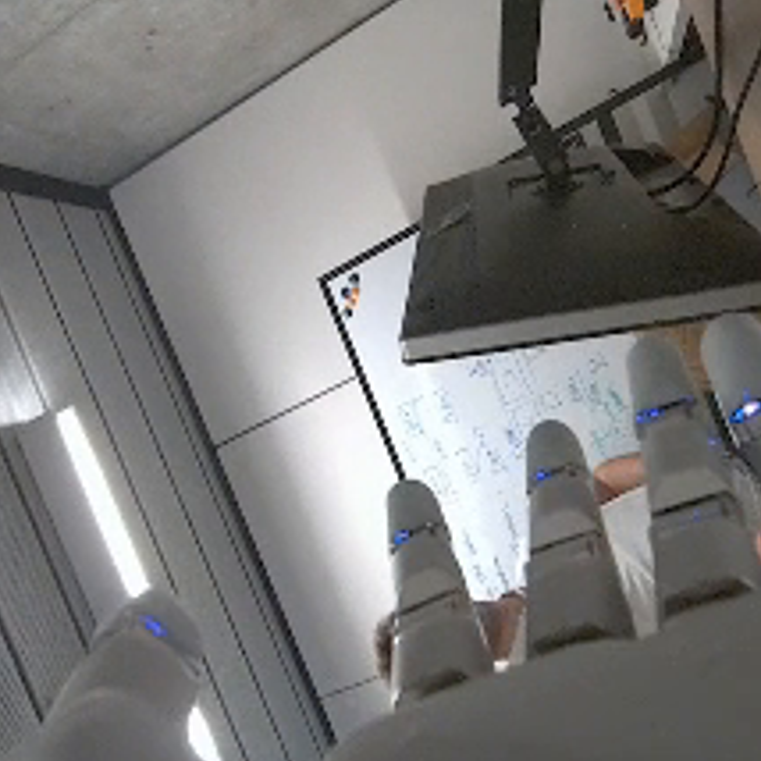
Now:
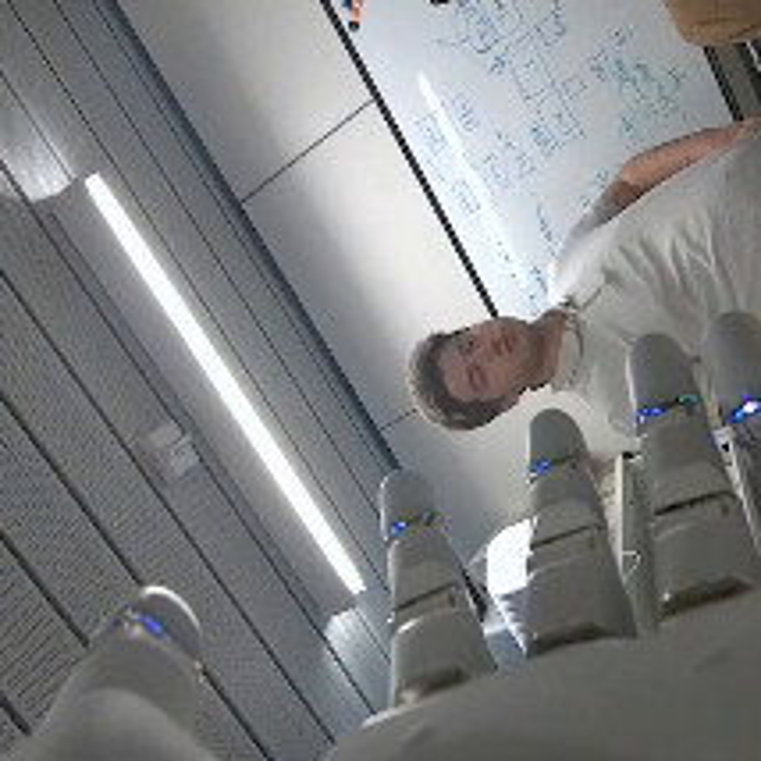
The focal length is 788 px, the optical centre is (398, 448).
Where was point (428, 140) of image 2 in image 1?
[406, 424]
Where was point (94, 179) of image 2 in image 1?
[68, 411]
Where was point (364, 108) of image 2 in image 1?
[347, 383]
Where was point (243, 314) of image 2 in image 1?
[196, 562]
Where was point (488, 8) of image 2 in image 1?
hidden
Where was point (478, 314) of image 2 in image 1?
hidden
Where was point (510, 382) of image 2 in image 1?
hidden
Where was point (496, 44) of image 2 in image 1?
hidden
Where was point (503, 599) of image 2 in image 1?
out of view
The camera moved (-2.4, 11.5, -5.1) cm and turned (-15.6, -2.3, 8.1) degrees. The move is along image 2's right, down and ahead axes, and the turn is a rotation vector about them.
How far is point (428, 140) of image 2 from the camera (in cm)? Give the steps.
Match in image 1: (406, 424)
Lens distortion: small, but non-square pixels can throw off triangulation
Estimated depth ≈ 210.1 cm
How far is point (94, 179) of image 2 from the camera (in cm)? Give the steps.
Match in image 1: (68, 411)
Lens distortion: small, but non-square pixels can throw off triangulation
Estimated depth ≈ 184.6 cm
